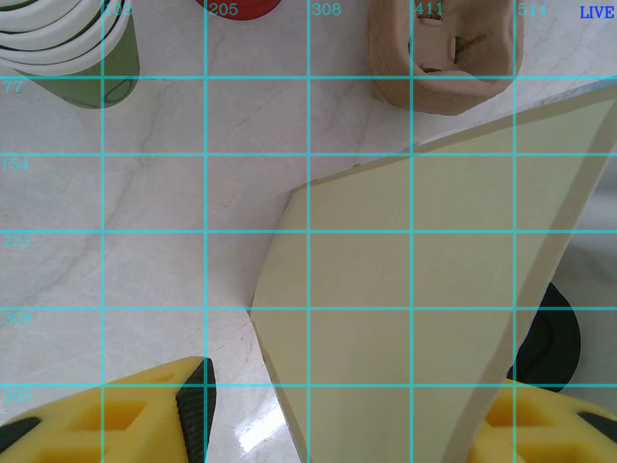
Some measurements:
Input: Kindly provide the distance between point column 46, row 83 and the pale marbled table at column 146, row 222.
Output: About 115 millimeters
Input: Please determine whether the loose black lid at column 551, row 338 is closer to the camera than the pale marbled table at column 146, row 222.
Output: Yep
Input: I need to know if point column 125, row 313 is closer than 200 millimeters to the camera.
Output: Nope
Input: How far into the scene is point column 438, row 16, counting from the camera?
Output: About 302 millimeters
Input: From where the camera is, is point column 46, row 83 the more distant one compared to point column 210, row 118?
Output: Nope
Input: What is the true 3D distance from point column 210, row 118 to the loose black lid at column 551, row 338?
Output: About 290 millimeters
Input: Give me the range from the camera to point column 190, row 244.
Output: About 302 millimeters
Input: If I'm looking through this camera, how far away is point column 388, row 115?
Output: About 345 millimeters
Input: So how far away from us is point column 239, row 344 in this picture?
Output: About 311 millimeters
